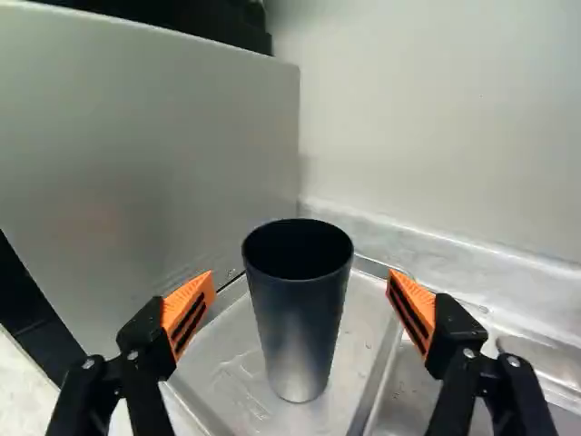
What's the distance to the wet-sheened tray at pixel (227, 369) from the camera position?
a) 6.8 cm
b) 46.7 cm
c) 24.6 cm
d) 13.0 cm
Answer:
c)
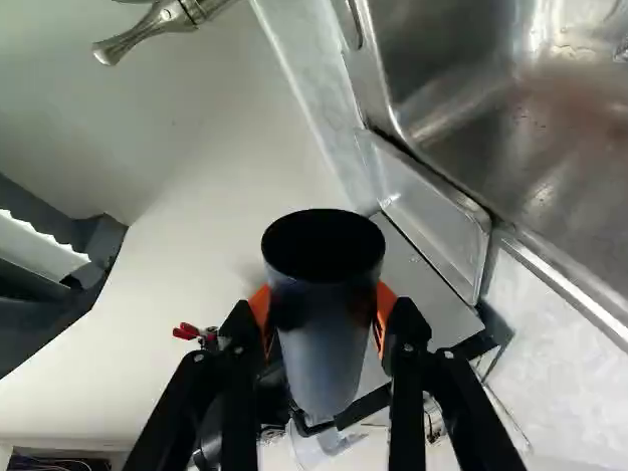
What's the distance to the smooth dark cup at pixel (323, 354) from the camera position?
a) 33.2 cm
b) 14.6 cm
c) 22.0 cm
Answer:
b)
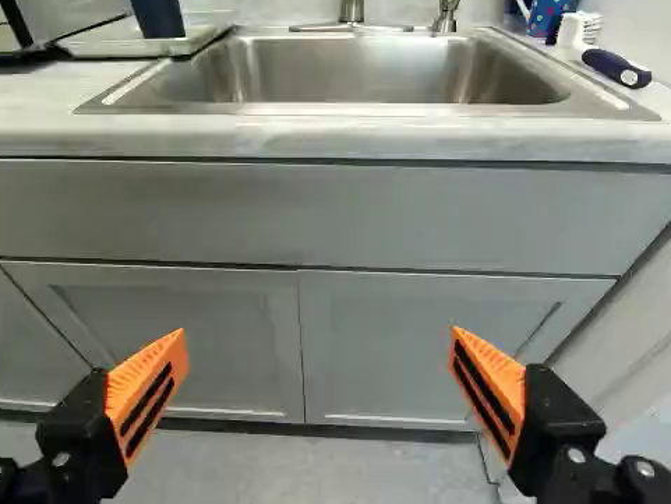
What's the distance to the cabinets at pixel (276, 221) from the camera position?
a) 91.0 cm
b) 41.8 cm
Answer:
b)
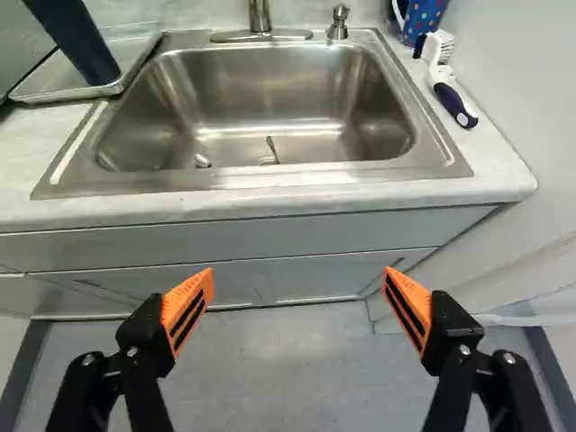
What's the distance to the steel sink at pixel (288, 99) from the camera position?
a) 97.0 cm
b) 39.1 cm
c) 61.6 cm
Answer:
c)
